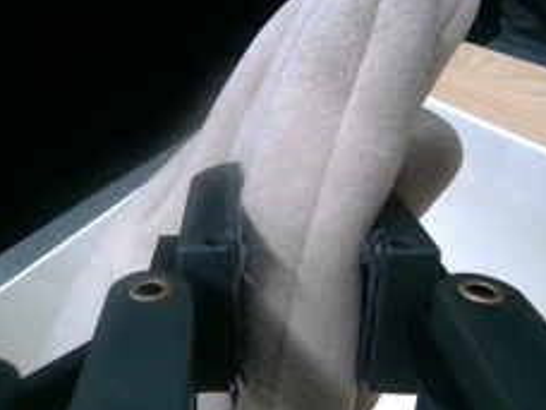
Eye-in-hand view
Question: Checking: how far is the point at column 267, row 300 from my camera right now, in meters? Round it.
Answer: about 0.09 m

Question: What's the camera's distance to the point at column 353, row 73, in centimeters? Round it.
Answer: about 8 cm

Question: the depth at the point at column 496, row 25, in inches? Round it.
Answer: about 55 in

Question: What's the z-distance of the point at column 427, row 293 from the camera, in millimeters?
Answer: about 79 mm

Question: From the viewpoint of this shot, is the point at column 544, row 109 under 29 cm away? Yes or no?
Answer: no

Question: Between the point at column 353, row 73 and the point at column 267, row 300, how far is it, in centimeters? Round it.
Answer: about 4 cm

